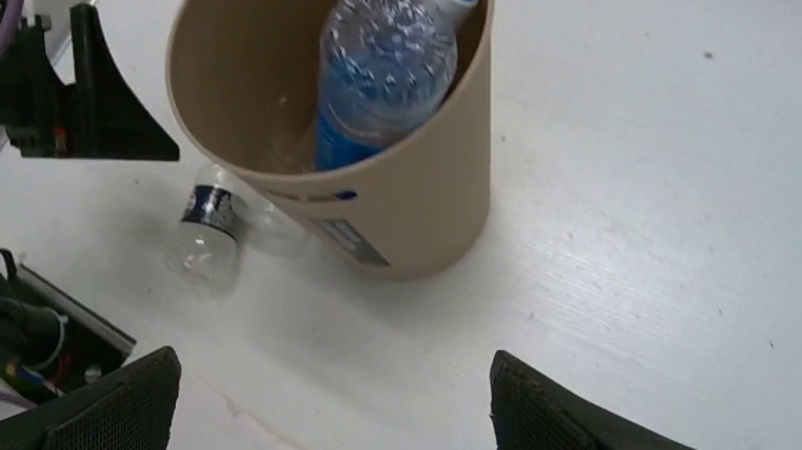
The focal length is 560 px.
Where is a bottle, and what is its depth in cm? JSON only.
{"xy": [389, 46], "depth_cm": 25.4}
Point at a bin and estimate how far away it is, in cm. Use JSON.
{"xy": [402, 213], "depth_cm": 35.2}
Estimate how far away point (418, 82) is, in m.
0.25
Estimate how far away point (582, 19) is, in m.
0.53
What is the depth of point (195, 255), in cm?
53.9
